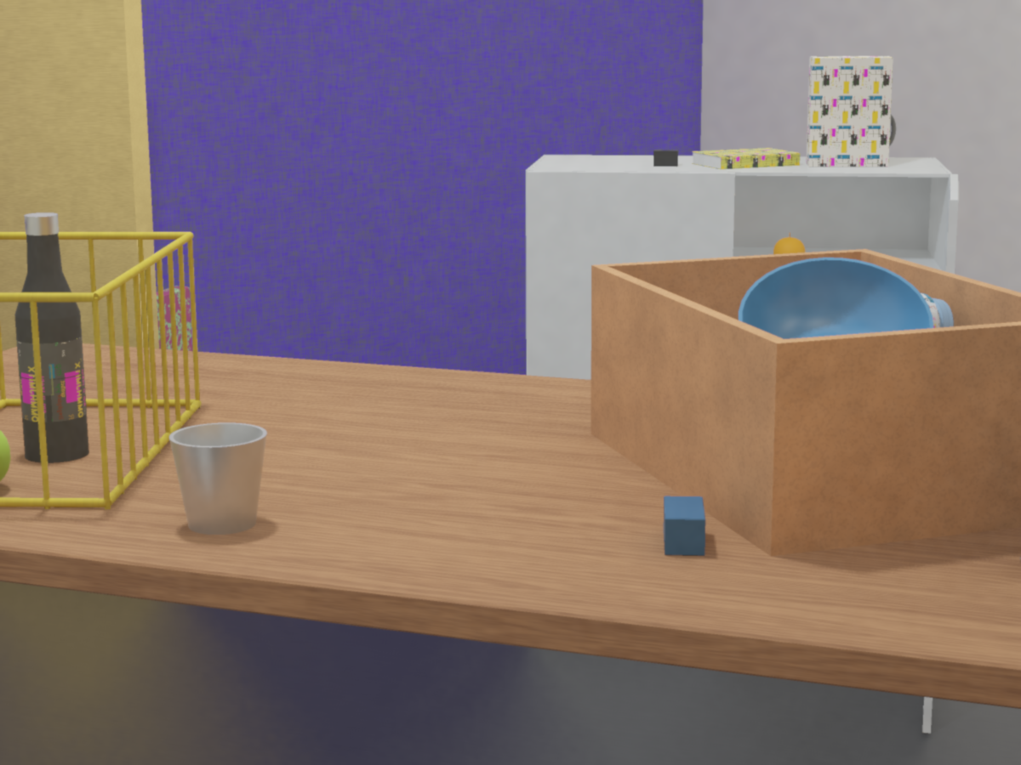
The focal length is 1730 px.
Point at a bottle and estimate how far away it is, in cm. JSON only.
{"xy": [54, 352], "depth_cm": 161.0}
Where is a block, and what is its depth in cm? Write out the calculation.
Position in the image: (684, 526)
Opposite edges: (664, 526), (704, 526)
Size in pixels = 704 - 664 = 40 px
True size ~ 3.2 cm
Depth = focal length * true size / size in pixels = 1730 * 3.2 / 40 = 138.4 cm
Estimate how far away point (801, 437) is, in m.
1.340
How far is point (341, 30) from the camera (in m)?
5.203
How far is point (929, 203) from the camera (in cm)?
358.4
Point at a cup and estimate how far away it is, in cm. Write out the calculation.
Position in the image: (219, 475)
Opposite edges: (178, 478), (260, 478)
Size in pixels = 260 - 178 = 82 px
True size ~ 6.6 cm
Depth = focal length * true size / size in pixels = 1730 * 6.6 / 82 = 139.2 cm
